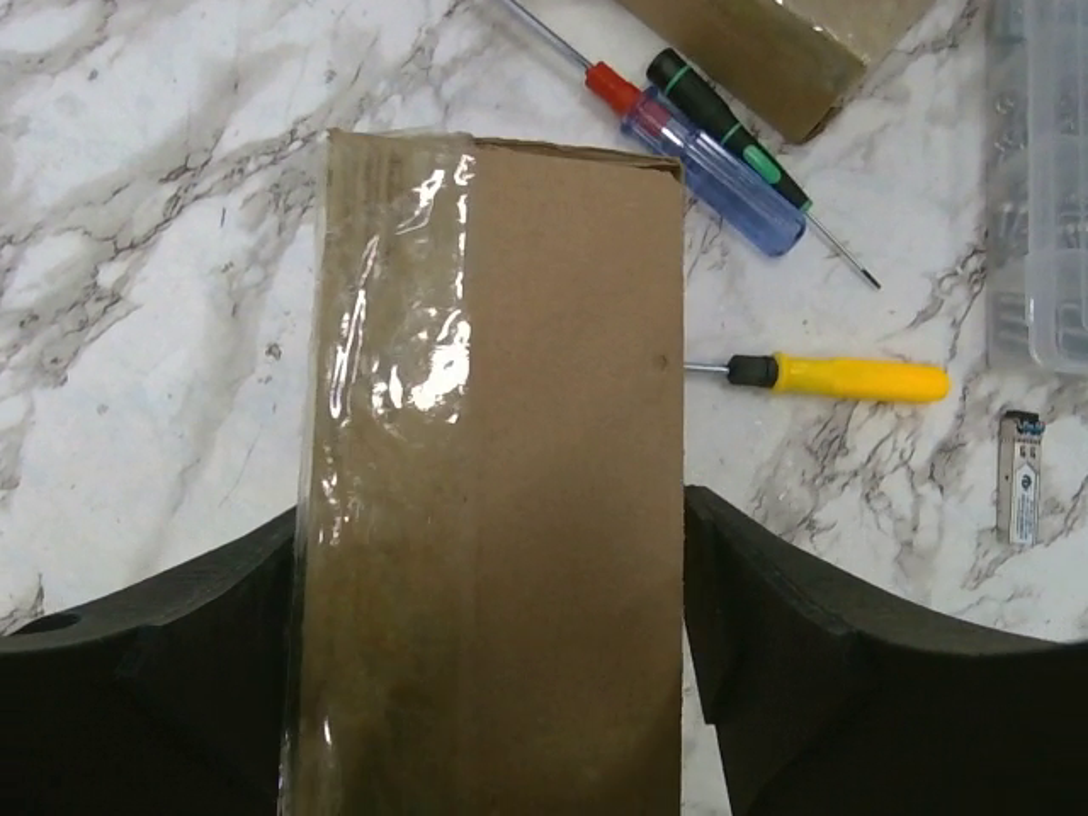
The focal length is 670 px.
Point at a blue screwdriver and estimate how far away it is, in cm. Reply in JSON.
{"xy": [719, 179], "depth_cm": 29.8}
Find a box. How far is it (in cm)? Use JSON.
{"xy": [493, 531], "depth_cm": 9.7}
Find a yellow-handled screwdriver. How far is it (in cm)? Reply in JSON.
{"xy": [844, 378], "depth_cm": 29.1}
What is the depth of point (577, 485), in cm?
10.0
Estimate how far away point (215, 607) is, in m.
0.08
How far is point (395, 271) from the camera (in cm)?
9.9
